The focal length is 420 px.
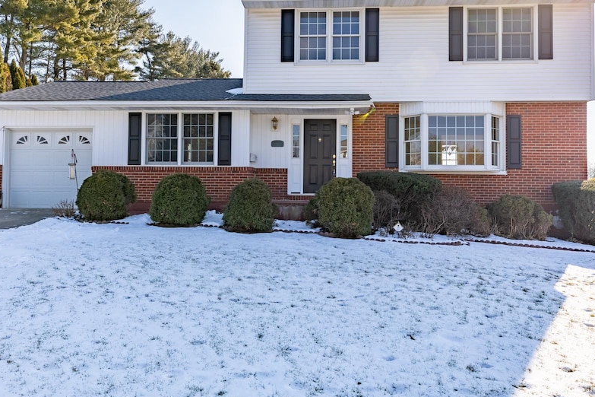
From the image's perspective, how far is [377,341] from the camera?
12.5 feet

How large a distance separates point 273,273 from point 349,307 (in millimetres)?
1352

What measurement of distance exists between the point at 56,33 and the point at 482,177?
76.5 ft

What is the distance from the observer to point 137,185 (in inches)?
430

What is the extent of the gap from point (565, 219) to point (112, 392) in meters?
10.4

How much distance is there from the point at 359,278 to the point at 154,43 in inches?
1192

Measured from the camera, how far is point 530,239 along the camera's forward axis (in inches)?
360

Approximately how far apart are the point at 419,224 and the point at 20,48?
2524 cm

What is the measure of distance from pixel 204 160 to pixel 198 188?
225cm

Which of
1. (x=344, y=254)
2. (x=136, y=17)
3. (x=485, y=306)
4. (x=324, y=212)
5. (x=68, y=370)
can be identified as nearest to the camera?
(x=68, y=370)

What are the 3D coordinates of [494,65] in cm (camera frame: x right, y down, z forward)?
(508, -344, 1067)

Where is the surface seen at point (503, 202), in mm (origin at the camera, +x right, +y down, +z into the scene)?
(4581, 79, 9381)

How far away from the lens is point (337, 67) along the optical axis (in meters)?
11.0

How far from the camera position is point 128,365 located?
324 centimetres

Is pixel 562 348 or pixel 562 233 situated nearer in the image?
pixel 562 348

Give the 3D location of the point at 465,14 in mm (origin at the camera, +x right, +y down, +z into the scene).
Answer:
(4356, -4793, 10624)

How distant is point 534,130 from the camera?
10.9 metres

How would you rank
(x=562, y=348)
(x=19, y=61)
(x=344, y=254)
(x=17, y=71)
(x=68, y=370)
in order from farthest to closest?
(x=19, y=61) → (x=17, y=71) → (x=344, y=254) → (x=562, y=348) → (x=68, y=370)

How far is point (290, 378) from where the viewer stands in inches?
125

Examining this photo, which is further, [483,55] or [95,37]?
[95,37]

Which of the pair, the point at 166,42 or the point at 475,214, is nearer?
the point at 475,214

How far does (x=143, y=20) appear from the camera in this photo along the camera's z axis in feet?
96.0

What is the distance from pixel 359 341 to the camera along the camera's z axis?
379 cm
